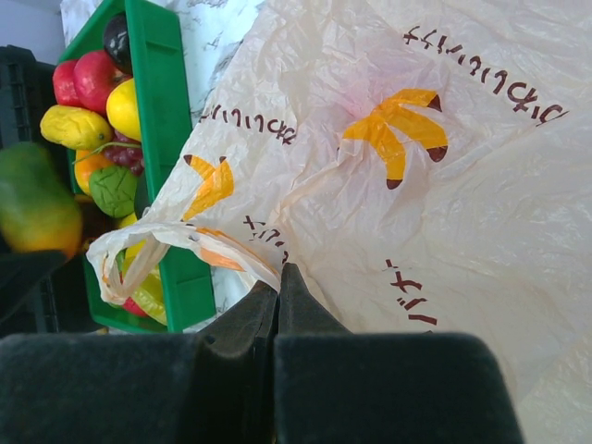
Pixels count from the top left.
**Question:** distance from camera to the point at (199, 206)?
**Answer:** The point at (199, 206) appears at a camera distance of 17.9 cm.

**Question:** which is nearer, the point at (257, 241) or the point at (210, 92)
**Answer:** Of the two, the point at (257, 241) and the point at (210, 92), the one nearest the camera is the point at (257, 241).

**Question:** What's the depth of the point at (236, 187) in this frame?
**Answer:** The estimated depth of the point at (236, 187) from the camera is 18.9 cm.

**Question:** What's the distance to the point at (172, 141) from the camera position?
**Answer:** The estimated depth of the point at (172, 141) from the camera is 38.1 cm.

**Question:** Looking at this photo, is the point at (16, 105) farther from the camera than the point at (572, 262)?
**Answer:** yes

